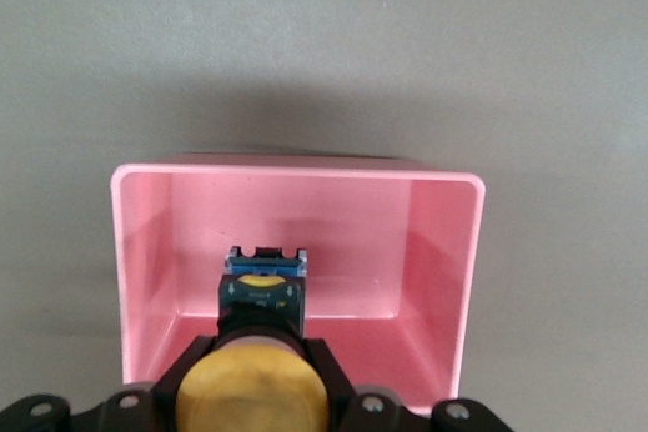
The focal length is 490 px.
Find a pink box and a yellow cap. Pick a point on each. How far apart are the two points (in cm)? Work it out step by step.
Pink box: at (387, 227), depth ≈ 26.6 cm
Yellow cap: at (251, 402), depth ≈ 11.7 cm
Offset in the image plane ≈ 6.9 cm
Depth offset = 26.6 - 11.7 = 14.9 cm
Straight-line distance = sqrt(offset in the image plane^2 + depth offset^2) = sqrt(6.9^2 + 14.9^2) = 16.4 cm
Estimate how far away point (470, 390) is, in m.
0.296
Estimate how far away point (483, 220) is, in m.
0.270
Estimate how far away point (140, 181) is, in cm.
20.2
